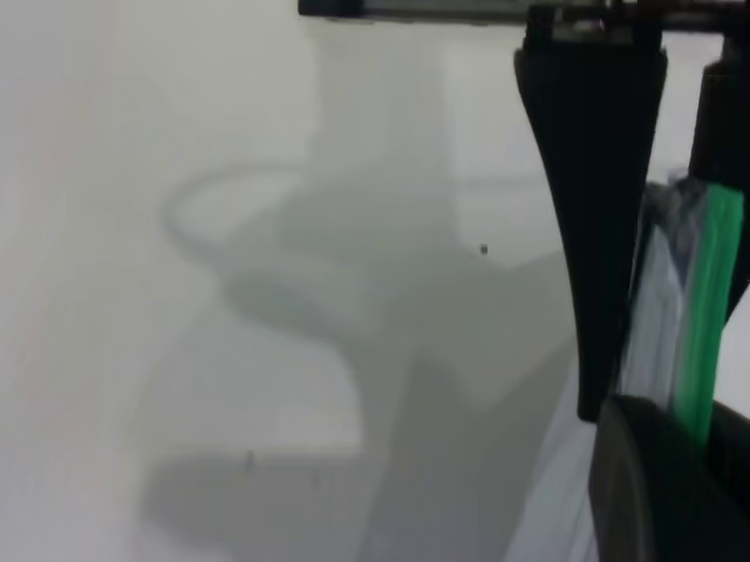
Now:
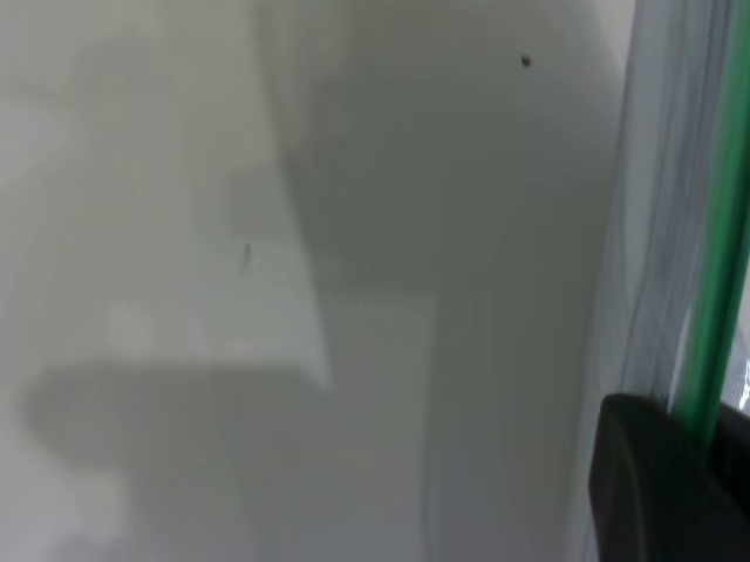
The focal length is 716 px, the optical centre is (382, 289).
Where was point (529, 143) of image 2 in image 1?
[498, 320]
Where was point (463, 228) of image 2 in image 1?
[444, 408]
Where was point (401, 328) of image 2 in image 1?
[394, 510]
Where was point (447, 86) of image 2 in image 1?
[418, 279]
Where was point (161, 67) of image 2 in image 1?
[167, 302]
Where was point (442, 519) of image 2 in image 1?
out of view
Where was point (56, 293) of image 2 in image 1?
[88, 514]
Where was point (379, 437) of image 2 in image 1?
out of view
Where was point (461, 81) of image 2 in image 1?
[430, 273]
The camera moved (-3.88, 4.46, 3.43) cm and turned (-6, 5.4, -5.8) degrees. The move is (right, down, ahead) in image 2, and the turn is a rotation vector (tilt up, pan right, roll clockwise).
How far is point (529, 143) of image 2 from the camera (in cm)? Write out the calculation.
In image 1: (498, 320)
Lens distortion: small
Corrected for the turn = (498, 320) rotated by (6, -5.4, 5.8) degrees = (430, 253)
Shift in y = 253 - 143 = 110 px
Pixels from centre = 253 - 289 = -36 px
Depth = (focal length × move down - pixels from centre × move ahead) / shift = (716 × 4.46 - (-36) × 3.43) / 110 = (3193.36 - (-123.48)) / 110 = 3316.84 / 110 = 30.2 cm
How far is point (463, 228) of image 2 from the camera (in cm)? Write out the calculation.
In image 1: (444, 408)
Lens distortion: small
Corrected for the turn = (444, 408) rotated by (6, -5.4, 5.8) degrees = (368, 334)
Shift in y = 334 - 228 = 106 px
Pixels from centre = 334 - 289 = 45 px
Depth = (focal length × move down - pixels from centre × move ahead) / shift = (716 × 4.46 - 45 × 3.43) / 106 = (3193.36 - 154.35) / 106 = 3039.01 / 106 = 28.7 cm
